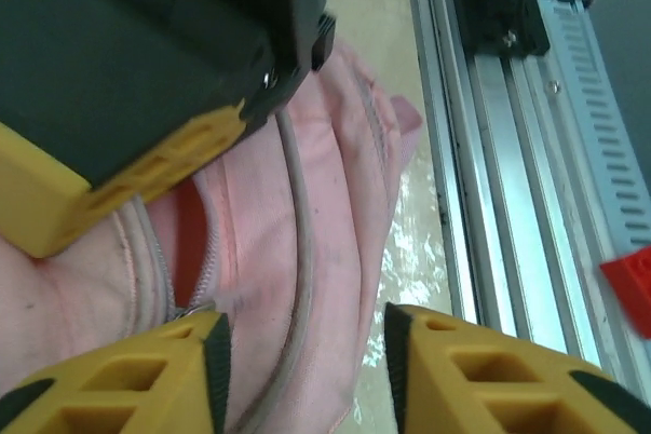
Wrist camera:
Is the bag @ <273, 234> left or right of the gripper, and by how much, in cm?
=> Left 1.1 cm
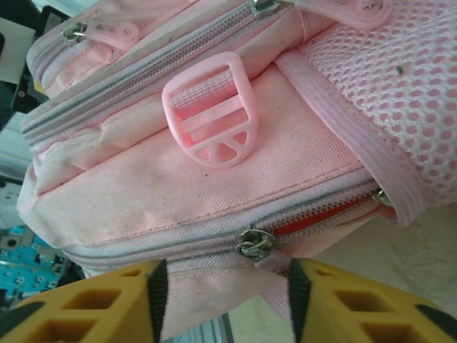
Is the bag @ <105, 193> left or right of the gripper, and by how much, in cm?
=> Left 5.9 cm
